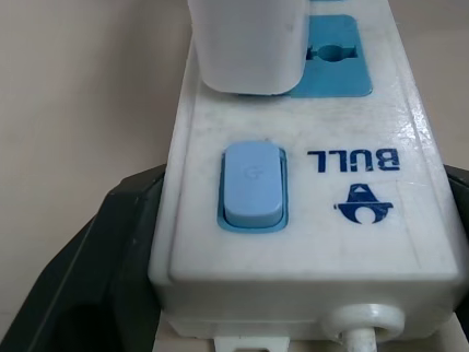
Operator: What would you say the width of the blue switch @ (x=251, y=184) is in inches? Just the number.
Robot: 0.4
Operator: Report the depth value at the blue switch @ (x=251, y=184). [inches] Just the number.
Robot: 3.1
